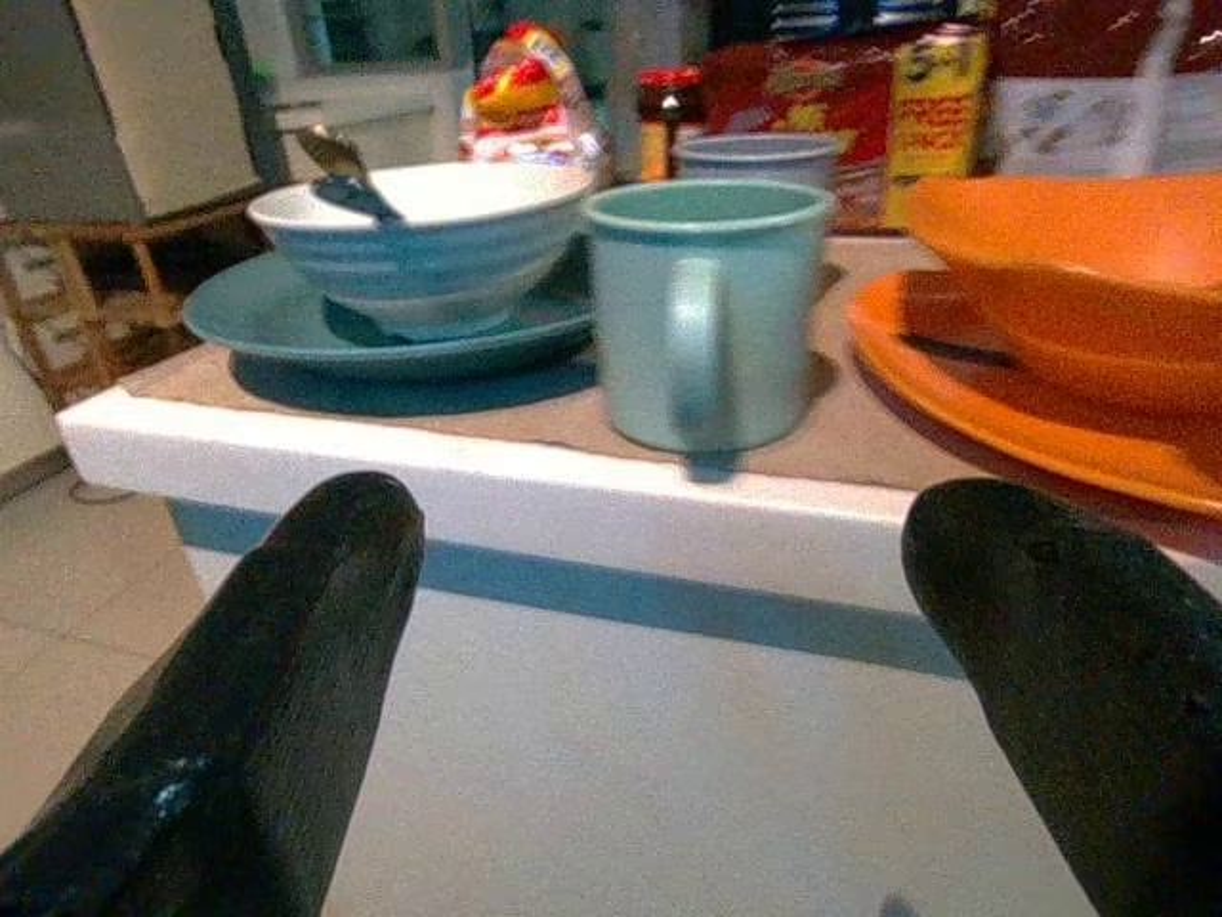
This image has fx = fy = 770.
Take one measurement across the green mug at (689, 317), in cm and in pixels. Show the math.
Actual size ≈ 7.1 cm
Edges: (594, 317), (810, 317)
Apparent size = 810 − 594 = 216 px
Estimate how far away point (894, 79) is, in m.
0.468
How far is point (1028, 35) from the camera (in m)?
0.437
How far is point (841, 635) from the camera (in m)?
0.257
